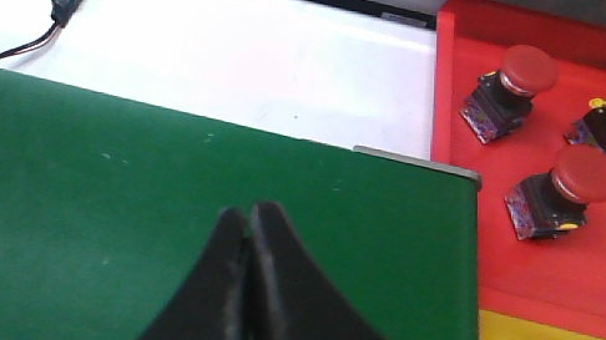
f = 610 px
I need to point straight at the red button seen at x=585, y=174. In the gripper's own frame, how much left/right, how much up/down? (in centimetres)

Aligning the claw with the red button seen at x=585, y=174 in the gripper's own frame takes 20.1 centimetres to the right and 10.6 centimetres down.

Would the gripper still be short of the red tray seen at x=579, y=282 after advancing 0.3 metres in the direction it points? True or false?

false

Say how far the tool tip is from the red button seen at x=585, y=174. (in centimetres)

The Euclidean distance from the gripper fingertips to the red button seen at x=585, y=174 is 31.8 centimetres.

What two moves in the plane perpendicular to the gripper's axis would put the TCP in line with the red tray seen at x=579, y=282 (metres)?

To center the red tray seen at x=579, y=282 on the tool axis, the gripper moves 0.218 metres to the right and 0.192 metres down.

